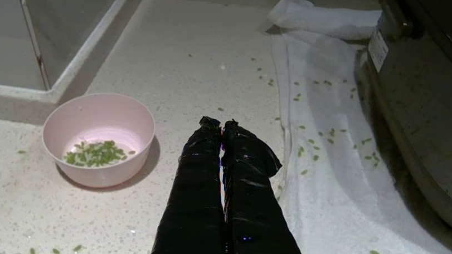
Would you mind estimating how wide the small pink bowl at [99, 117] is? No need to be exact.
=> About 12 centimetres, judging by the image.
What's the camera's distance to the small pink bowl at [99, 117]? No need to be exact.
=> Approximately 44 centimetres.
